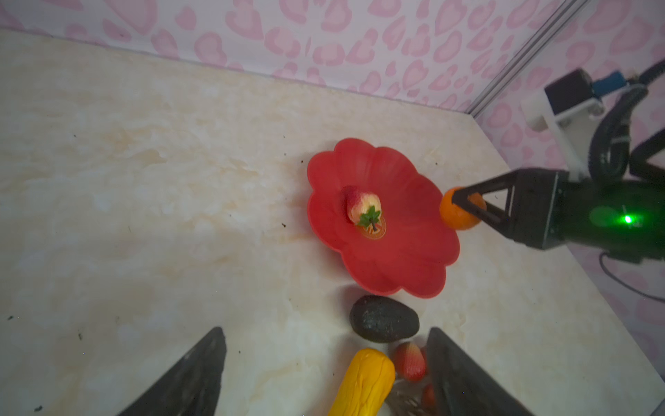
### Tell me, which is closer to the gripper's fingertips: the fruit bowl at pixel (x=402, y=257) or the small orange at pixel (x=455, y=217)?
the small orange

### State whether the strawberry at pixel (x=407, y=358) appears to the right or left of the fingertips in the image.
right

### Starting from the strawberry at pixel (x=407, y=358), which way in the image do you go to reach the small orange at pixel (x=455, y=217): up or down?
up

